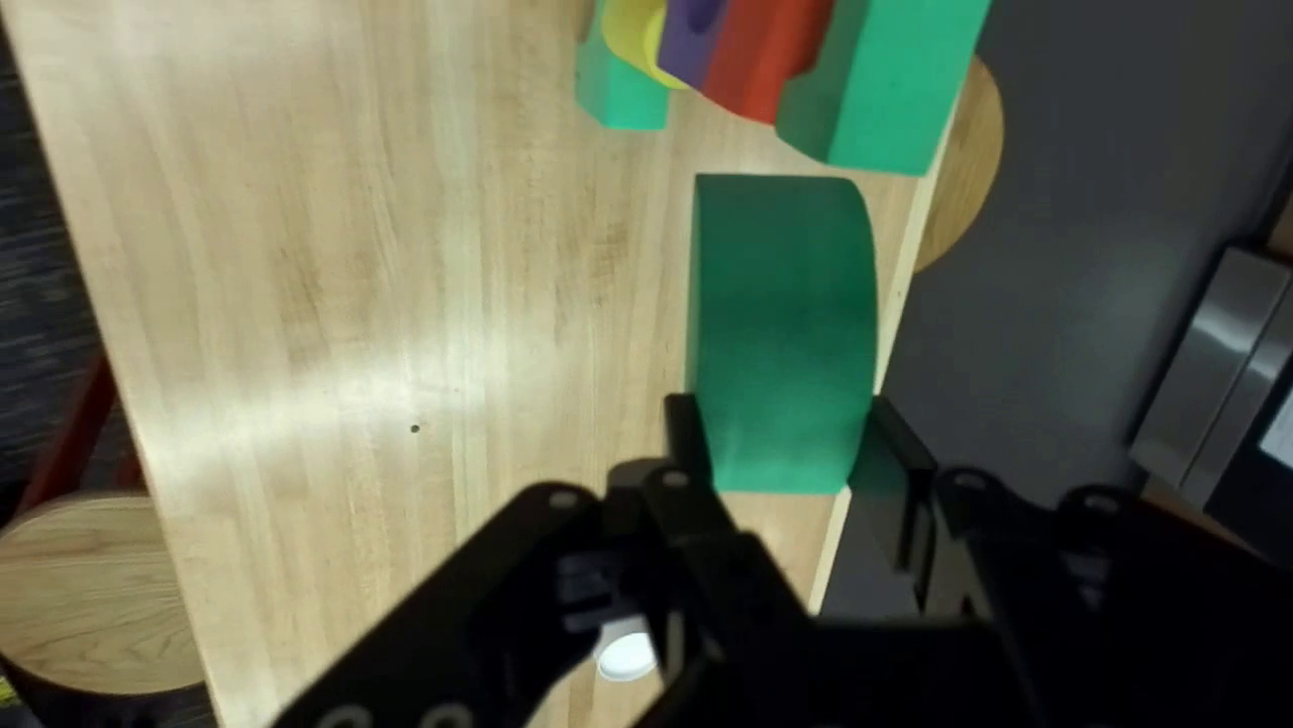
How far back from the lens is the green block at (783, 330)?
around 16.1cm
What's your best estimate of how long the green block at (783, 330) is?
around 7.7cm
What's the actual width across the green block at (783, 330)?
around 4.1cm
